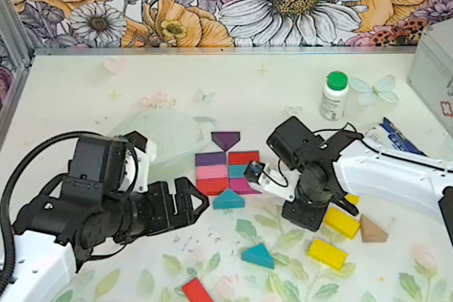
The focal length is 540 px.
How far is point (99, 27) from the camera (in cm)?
123.9
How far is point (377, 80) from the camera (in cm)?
119.2
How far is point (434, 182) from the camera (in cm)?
57.7
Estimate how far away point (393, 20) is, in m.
1.224
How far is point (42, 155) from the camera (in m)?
0.728
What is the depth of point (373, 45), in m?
1.286
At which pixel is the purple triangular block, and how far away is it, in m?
(225, 139), 1.059 m
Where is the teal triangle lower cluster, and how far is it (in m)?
(227, 199), 0.974 m
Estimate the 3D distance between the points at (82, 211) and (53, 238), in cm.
4.2
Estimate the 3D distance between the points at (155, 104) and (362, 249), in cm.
51.8
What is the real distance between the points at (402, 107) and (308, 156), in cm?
48.4
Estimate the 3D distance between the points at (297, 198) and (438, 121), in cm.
41.4
